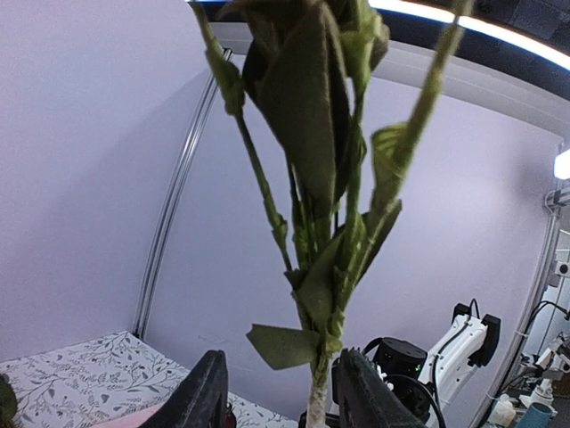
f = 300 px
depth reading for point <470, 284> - 0.631 meters
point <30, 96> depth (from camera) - 0.381 meters
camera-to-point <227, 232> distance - 0.815 meters
